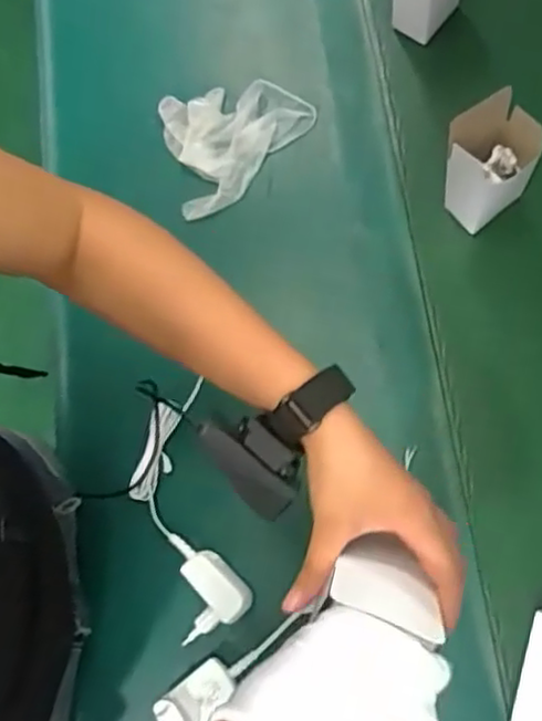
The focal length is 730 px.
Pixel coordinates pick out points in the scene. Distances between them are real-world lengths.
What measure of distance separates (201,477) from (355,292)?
22.4 centimetres

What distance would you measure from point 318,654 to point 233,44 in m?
0.67

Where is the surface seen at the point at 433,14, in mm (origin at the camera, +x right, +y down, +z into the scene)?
(167, -355, 718)

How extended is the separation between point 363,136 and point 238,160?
0.414 feet

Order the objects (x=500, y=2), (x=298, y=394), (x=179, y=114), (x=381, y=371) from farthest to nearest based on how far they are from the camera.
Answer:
(x=500, y=2) → (x=179, y=114) → (x=381, y=371) → (x=298, y=394)

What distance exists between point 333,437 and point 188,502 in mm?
258

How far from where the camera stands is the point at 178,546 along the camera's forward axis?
62.1 cm

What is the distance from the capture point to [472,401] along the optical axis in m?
0.78

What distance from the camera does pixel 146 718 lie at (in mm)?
608

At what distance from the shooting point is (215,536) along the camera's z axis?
24.94 inches

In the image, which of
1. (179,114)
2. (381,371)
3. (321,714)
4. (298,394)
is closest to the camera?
(321,714)

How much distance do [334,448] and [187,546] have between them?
24.4 cm

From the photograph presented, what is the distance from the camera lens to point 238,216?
2.418 ft

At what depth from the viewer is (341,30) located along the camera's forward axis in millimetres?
744

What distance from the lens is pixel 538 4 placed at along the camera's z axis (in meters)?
0.91

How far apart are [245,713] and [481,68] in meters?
0.68

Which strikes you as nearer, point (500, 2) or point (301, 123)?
point (301, 123)

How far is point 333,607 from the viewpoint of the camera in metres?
0.36

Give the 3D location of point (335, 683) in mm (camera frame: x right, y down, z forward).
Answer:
(31, 147, 334)

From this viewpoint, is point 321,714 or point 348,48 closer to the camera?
point 321,714

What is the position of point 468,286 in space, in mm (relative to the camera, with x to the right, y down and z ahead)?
(224, -83, 794)

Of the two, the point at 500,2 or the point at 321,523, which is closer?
the point at 321,523

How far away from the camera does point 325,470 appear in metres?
0.43
